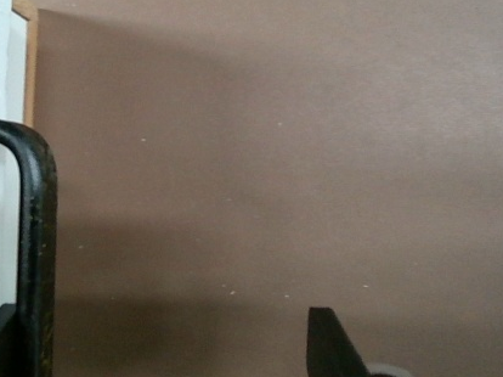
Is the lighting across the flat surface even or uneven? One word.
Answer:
Uneven
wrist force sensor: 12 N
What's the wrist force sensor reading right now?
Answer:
12 N
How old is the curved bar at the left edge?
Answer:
Can't tell from a photo.
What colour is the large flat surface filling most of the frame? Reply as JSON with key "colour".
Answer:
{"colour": "brown"}
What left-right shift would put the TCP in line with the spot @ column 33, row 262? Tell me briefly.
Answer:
0.038 metres left or so.
